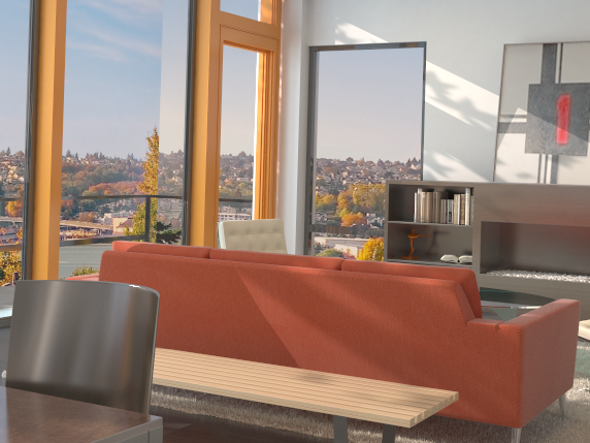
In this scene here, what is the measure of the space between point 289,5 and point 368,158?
1884mm

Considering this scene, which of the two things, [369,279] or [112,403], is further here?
[369,279]

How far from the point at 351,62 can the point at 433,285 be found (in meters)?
6.04

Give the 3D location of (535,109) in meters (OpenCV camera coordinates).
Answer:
(2.24, -1.03, 8.32)

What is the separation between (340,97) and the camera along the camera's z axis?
9756 mm

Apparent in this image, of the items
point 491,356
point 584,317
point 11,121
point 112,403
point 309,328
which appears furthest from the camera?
point 584,317

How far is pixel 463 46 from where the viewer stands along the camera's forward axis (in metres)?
8.92

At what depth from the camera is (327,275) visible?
13.9 feet

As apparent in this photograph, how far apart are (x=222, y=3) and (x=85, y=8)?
1810mm

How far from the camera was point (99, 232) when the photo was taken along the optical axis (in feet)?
26.1

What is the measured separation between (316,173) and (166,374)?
19.7ft

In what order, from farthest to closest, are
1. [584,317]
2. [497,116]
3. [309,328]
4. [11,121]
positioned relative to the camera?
[497,116] > [584,317] > [11,121] > [309,328]

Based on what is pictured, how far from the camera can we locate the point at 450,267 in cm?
405

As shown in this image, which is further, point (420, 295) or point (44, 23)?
point (44, 23)

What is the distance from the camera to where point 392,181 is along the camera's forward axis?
340 inches

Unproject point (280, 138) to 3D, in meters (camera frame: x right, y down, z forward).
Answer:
(-0.16, -0.90, 10.00)

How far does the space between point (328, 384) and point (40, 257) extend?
3.95m

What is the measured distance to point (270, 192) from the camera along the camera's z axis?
9844mm

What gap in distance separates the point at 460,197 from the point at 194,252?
4156mm

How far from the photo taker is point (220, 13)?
8.88m

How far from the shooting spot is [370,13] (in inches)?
372

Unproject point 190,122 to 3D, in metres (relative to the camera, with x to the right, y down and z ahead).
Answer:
(-1.00, -0.96, 8.85)

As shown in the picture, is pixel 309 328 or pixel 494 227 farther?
pixel 494 227
